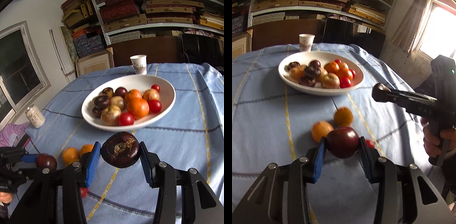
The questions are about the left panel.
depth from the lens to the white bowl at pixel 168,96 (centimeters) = 23.7
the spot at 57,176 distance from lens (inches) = 2.6
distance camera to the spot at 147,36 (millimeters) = 982
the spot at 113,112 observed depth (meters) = 0.218
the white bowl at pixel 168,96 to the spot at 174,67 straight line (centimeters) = 31.1
